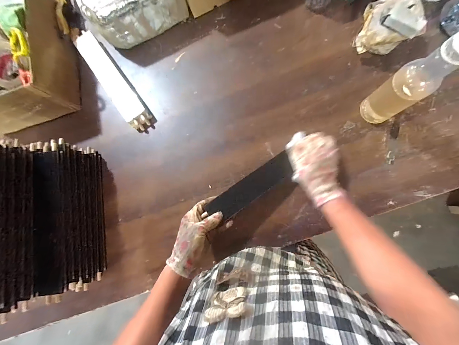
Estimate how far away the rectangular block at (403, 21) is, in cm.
40.1
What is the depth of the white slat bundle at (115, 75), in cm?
52.5
